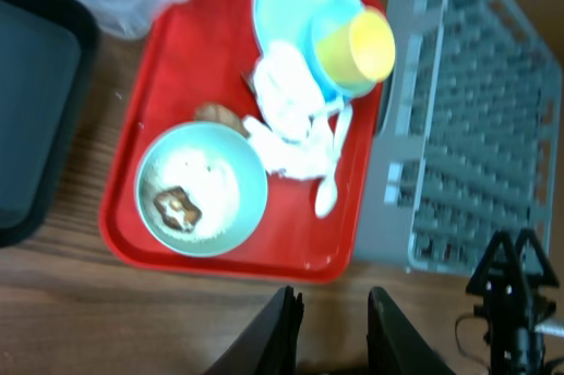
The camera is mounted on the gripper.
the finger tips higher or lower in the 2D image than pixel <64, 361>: higher
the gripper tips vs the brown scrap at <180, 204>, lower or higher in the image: lower
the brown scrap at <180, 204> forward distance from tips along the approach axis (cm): 20.7
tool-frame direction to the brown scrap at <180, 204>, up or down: down
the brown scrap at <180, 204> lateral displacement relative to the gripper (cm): left by 13.9
